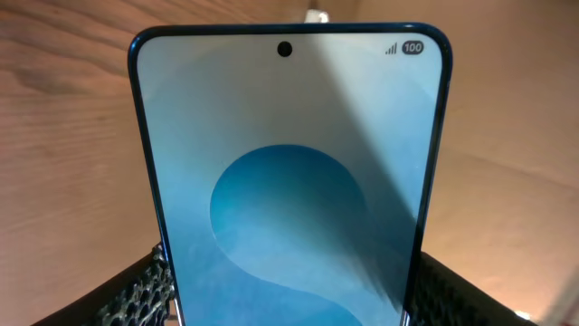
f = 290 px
### Give me the range from the camera to the point at (258, 77). (Unit: centimeters) Format: JSON
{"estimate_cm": 7.1}

### Would you say the point at (171, 111) lies more than 5 centimeters from where the camera is? Format: JSON
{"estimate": true}

### Find the depth of the point at (164, 183). (Unit: centimeters) Format: JSON
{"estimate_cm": 8.1}

### the camera and the point at (386, 283) more than 20 centimeters apart? Format: JSON
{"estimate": false}

### Of the point at (242, 196) and the point at (123, 158), which one is farther from the camera? Format: JSON
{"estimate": "point at (123, 158)"}

### What's the camera's distance to the point at (204, 296)? (Unit: centimeters) Format: JSON
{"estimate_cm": 9.4}

### Measure the point at (386, 283) to the point at (171, 111), straight line. (Unit: centimeters) Format: JSON
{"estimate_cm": 7.9}

